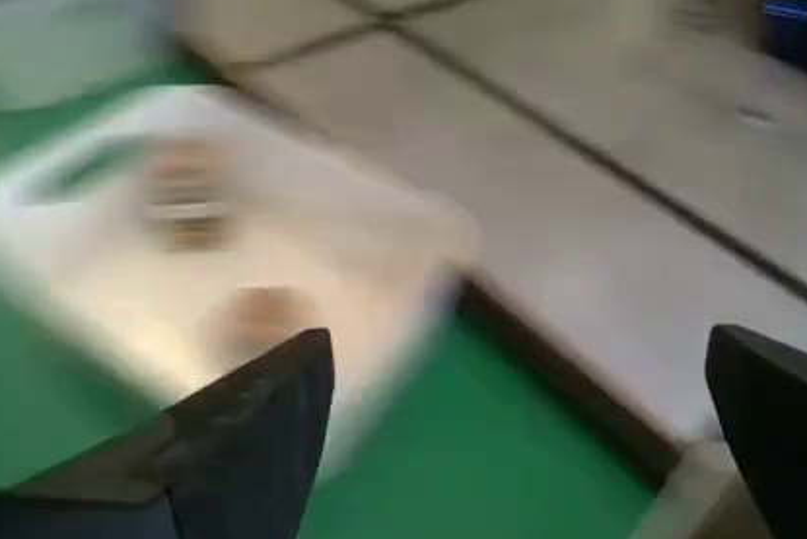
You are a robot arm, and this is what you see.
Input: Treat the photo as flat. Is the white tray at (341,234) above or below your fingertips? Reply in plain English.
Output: The white tray at (341,234) appears above the fingertips in the photo.
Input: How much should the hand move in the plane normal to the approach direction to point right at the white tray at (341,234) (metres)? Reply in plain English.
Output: The sideways and vertical offset from the gripper's axis to the white tray at (341,234) is 0.074 m to the left and 0.056 m down.
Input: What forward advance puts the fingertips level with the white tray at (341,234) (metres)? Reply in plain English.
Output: Counting only the direction the gripper points, the white tray is ahead of the jaw tips by 0.244 m.
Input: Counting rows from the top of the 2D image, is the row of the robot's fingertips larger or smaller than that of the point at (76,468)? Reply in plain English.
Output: The row number is smaller for the robot's fingertips.
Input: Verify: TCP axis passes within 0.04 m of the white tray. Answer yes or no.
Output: No.
